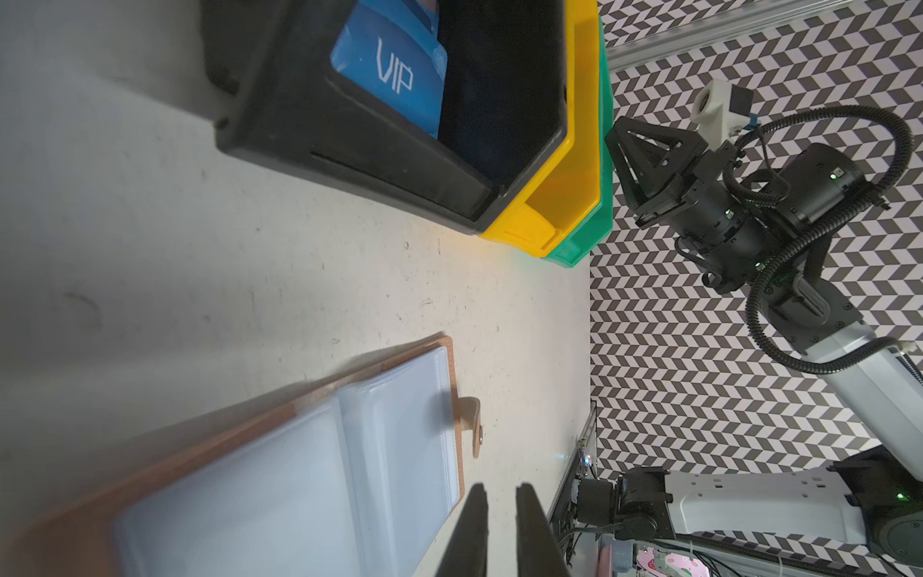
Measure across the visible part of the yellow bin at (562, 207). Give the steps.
Physical size ≈ 16.7 cm
Opposite edges: (527, 252), (598, 52)
Size in pixels = √((598 − 527)² + (252 − 52)²) = 212 px
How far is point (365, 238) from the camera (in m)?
0.148
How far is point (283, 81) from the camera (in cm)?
7.0
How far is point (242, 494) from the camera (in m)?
0.098
